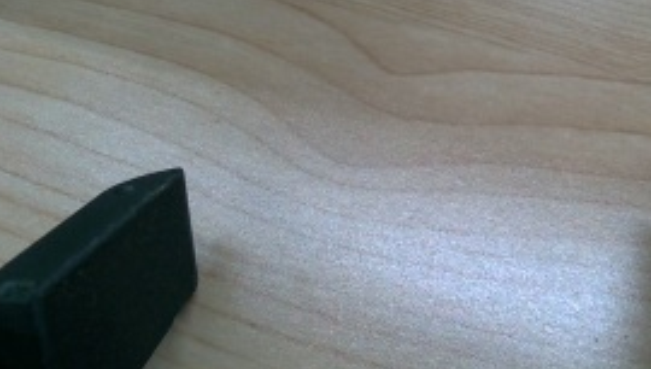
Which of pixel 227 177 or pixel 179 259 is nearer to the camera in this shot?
pixel 179 259

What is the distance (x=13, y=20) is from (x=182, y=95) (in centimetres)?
5.4

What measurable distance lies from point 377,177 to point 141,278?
0.05m

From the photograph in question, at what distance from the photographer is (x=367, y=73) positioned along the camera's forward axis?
123mm

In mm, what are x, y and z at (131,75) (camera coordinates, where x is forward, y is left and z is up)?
(131, 46, 26)

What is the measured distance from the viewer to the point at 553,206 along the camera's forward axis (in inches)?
4.08

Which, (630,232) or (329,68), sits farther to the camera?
(329,68)

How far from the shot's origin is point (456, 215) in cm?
10.6

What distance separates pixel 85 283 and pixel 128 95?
0.07 meters

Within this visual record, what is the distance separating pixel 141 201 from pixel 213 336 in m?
0.03

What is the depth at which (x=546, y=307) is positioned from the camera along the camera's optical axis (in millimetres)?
96

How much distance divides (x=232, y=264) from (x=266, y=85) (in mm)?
43

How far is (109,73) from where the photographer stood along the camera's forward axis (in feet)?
0.43

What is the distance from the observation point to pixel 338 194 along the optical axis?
111 mm

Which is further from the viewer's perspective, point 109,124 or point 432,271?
point 109,124

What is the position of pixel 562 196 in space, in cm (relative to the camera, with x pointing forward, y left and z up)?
(10.4, -5.0, -0.3)

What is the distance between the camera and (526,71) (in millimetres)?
118

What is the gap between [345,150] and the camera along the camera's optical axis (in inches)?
4.54

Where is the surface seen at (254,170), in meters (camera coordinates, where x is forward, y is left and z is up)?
(0.116, 0.015, 0.003)

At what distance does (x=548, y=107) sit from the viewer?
11.4 cm

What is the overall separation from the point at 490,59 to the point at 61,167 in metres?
0.10
